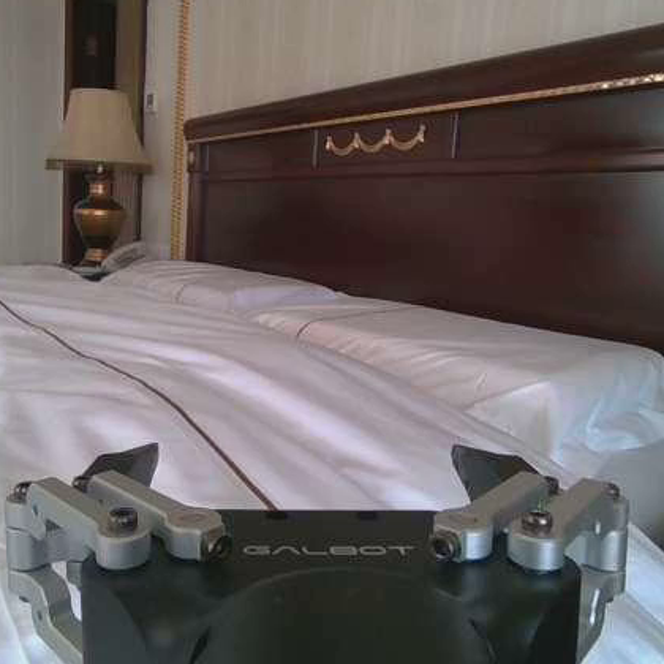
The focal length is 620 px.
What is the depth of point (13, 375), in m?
0.635
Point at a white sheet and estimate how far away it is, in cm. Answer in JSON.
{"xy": [321, 432], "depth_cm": 51.3}
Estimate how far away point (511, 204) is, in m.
1.208
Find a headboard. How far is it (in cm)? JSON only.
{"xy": [592, 187], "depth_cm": 107.6}
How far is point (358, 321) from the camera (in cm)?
106.7
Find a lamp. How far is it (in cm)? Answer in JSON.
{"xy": [97, 143], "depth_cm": 238.5}
